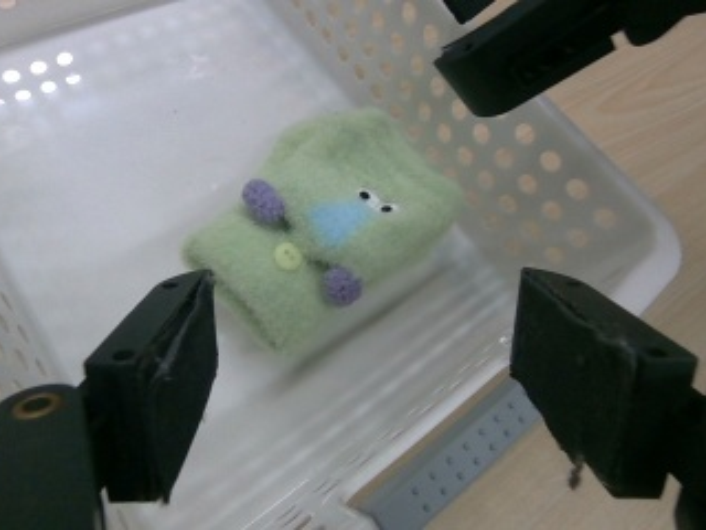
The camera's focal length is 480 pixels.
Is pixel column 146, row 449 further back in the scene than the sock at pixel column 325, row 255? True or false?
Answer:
false
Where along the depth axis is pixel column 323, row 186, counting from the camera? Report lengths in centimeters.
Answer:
19.3 centimeters
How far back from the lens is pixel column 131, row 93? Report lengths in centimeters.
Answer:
24.5 centimeters
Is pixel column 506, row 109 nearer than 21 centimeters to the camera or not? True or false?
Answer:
true
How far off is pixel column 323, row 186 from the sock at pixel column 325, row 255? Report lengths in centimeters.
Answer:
2.9 centimeters
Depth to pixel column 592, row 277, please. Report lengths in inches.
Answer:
7.7 inches
